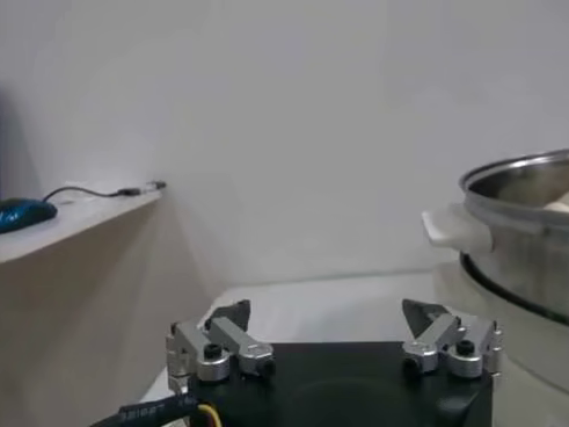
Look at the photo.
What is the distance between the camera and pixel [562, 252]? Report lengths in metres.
Pixel [562, 252] sits about 0.222 metres away.

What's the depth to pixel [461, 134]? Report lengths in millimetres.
I'd estimate 608 millimetres.

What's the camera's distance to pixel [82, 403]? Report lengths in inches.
Close to 35.1 inches.

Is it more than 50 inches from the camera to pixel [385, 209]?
no

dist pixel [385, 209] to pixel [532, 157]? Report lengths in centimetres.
Somewhere around 28.1 centimetres.

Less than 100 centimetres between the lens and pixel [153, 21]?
yes

